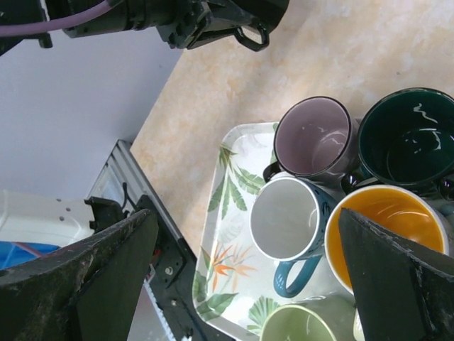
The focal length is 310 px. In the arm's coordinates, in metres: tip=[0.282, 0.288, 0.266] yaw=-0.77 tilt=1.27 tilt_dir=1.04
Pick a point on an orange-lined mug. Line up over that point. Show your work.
Orange-lined mug: at (386, 202)
Going straight down, the gripper lands at: (384, 248)
Gap right in the image ≈ 0.032 m
Gap up in the image ≈ 0.027 m
Image right, in the arm's axes = (cos(yaw), sin(yaw)) = (cos(-0.77), sin(-0.77)) = (0.718, -0.696)
Image up, in the arm's axes = (-sin(yaw), cos(yaw)) = (0.696, 0.718)
Move = gap right × image right + gap up × image up = 0.032 × (0.718, -0.696) + 0.027 × (0.696, 0.718) = (0.042, -0.003) m
New position = tip + move = (0.282, 0.288) + (0.042, -0.003) = (0.324, 0.285) m
Length of the move = √(0.042² + (-0.003)²) = 0.042 m
Lined up before moving (within 0.02 m)? 0.042 ≥ 0.02, so no
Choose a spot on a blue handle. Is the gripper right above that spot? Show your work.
Blue handle: at (285, 291)
Going straight down, the gripper lands at: (384, 248)
Gap right in the image ≈ -0.081 m
Gap up in the image ≈ -0.043 m
Image right, in the arm's axes = (cos(yaw), sin(yaw)) = (cos(-0.77), sin(-0.77)) = (0.718, -0.696)
Image up, in the arm's axes = (-sin(yaw), cos(yaw)) = (0.696, 0.718)
Move = gap right × image right + gap up × image up = -0.081 × (0.718, -0.696) + (-0.043) × (0.696, 0.718) = (-0.088, 0.026) m
New position = tip + move = (0.282, 0.288) + (-0.088, 0.026) = (0.194, 0.314) m
Length of the move = √((-0.088)² + 0.026²) = 0.092 m
Lined up (within 0.02 m)? 0.092 ≥ 0.02, so no
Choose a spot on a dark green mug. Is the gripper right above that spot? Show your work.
Dark green mug: at (413, 133)
Going straight down, the gripper lands at: (384, 248)
Gap right in the image ≈ 0.049 m
Gap up in the image ≈ 0.117 m
Image right, in the arm's axes = (cos(yaw), sin(yaw)) = (cos(-0.77), sin(-0.77)) = (0.718, -0.696)
Image up, in the arm's axes = (-sin(yaw), cos(yaw)) = (0.696, 0.718)
Move = gap right × image right + gap up × image up = 0.049 × (0.718, -0.696) + 0.117 × (0.696, 0.718) = (0.117, 0.050) m
New position = tip + move = (0.282, 0.288) + (0.117, 0.050) = (0.399, 0.338) m
Length of the move = √(0.117² + 0.050²) = 0.127 m
Lined up (within 0.02 m)? 0.127 ≥ 0.02, so no
